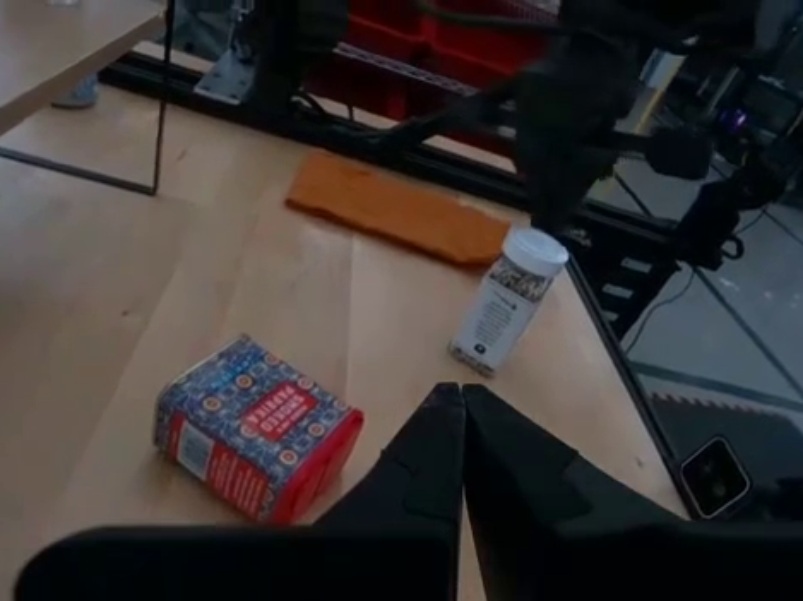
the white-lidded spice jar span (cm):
11
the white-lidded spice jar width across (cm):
4
